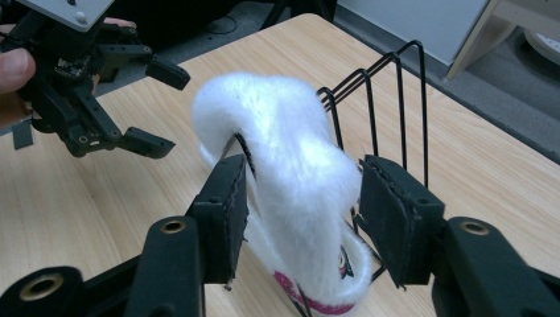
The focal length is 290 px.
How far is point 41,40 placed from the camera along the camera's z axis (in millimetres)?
189

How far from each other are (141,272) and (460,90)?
156.3cm

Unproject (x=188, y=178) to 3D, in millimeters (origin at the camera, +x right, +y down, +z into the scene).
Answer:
(-109, 25, 344)

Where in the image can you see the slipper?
(278, 124)

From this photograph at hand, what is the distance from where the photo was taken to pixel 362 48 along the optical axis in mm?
504

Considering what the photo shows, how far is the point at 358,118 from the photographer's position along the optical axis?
1.327 feet

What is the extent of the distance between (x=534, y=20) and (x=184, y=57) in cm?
148.4

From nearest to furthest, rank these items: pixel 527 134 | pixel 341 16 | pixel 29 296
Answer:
pixel 29 296 < pixel 527 134 < pixel 341 16

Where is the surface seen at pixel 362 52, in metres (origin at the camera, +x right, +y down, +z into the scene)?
(0.144, -0.184, 0.497)

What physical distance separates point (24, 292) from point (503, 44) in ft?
6.714

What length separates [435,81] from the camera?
1.352 metres

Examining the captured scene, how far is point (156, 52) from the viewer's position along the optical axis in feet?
4.925

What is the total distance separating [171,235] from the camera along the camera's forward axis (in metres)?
0.065

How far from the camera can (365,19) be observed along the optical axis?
154.3cm

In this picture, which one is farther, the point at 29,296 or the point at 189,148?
the point at 189,148

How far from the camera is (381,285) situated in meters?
0.276

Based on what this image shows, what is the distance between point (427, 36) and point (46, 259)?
1544 millimetres

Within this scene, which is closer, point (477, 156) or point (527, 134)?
point (477, 156)
